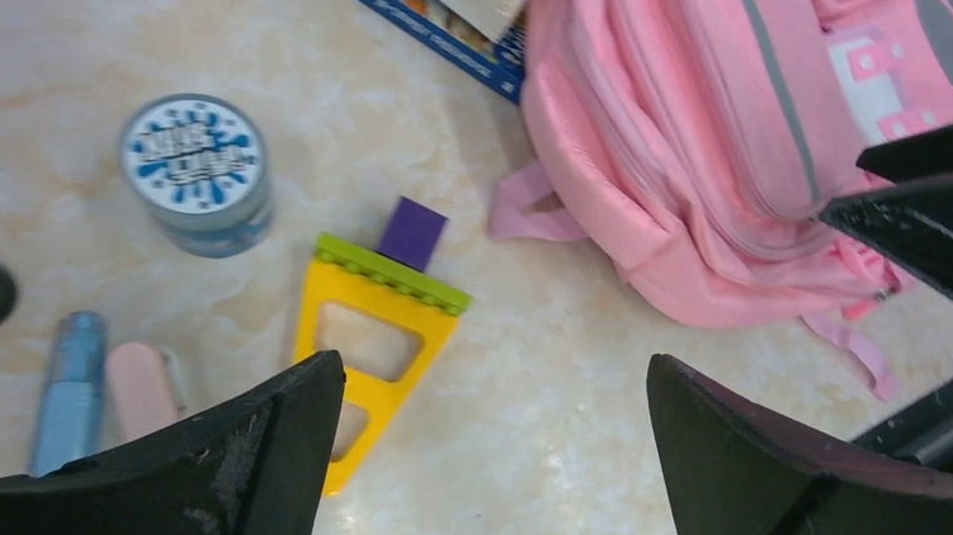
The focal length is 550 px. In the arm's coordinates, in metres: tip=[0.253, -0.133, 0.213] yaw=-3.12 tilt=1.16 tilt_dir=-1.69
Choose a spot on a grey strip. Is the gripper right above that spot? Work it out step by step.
Grey strip: pixel (760, 28)
Where the gripper would land: (394, 409)
Offset right in the picture ≈ 0.211 m
Offset up in the picture ≈ 0.243 m
Picture right, in the arm's axes = (cos(yaw), sin(yaw)) = (cos(-3.12), sin(-3.12)) = (-1.000, -0.022)
Picture up, in the arm's axes = (-sin(yaw), cos(yaw)) = (0.022, -1.000)
Move = offset right * picture right + offset up * picture up = 0.211 * (-1.000, -0.022) + 0.243 * (0.022, -1.000) = (-0.206, -0.248) m
New position = tip + move = (0.253, -0.133) + (-0.206, -0.248) = (0.047, -0.381) m
Length of the move = sqrt((-0.206)^2 + (-0.248)^2) = 0.322 m
Lined up (within 0.02 m)? 0.322 >= 0.02, so no
